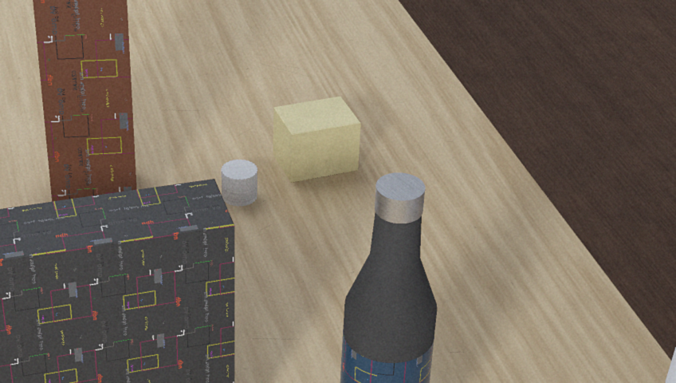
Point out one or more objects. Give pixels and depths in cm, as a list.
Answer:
- bottle (391, 294): 84.7 cm
- box (316, 139): 121.7 cm

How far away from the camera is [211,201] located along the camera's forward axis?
34.49 inches

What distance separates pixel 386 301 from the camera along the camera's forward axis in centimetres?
84.8

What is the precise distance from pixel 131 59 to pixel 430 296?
2.102ft

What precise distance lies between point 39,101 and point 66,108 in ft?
0.77

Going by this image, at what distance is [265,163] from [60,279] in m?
0.44

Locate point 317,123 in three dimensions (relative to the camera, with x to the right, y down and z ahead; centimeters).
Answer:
(-1.8, -6.1, 122.0)

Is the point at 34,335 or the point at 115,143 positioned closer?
the point at 34,335

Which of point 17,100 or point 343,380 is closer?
point 343,380

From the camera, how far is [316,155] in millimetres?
1227

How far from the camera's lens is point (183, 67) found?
4.592 feet

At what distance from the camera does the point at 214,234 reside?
2.808ft

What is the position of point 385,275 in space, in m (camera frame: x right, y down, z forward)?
(0.029, 0.052, 0.845)

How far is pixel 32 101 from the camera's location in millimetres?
1332

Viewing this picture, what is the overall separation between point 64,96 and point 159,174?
159 millimetres

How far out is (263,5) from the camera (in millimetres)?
1522

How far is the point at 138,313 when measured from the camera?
0.87 meters

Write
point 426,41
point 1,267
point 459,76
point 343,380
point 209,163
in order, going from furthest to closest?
point 459,76
point 426,41
point 209,163
point 343,380
point 1,267
